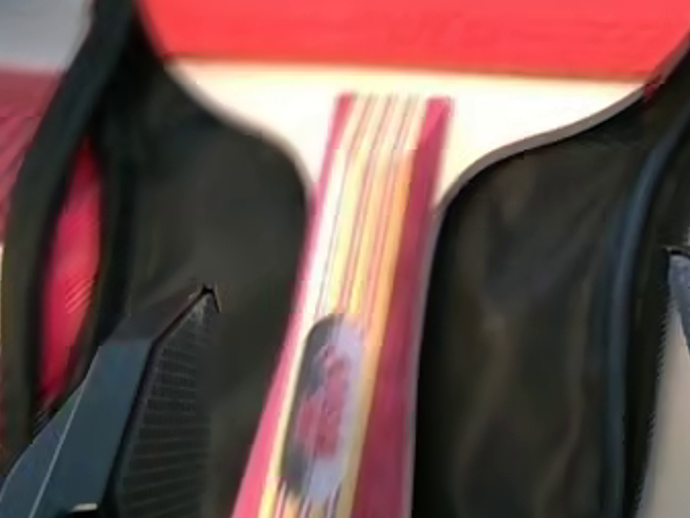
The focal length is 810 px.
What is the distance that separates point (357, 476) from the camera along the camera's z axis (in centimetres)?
15.6

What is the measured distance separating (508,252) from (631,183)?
32 millimetres

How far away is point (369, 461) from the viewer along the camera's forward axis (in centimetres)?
15.7

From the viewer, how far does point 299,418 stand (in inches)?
6.37

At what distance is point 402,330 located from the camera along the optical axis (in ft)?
0.544

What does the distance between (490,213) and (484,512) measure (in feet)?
0.212

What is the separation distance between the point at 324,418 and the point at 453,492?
31 mm

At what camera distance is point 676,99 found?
0.584 feet

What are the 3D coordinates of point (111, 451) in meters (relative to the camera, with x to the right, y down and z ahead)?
(-0.024, 0.020, 0.088)

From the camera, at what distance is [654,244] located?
16.8 centimetres

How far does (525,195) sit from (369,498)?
0.243 feet

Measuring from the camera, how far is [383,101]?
18.9cm

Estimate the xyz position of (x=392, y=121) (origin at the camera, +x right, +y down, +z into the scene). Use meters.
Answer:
(0.011, -0.032, 0.185)

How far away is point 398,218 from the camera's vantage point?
17.4 centimetres
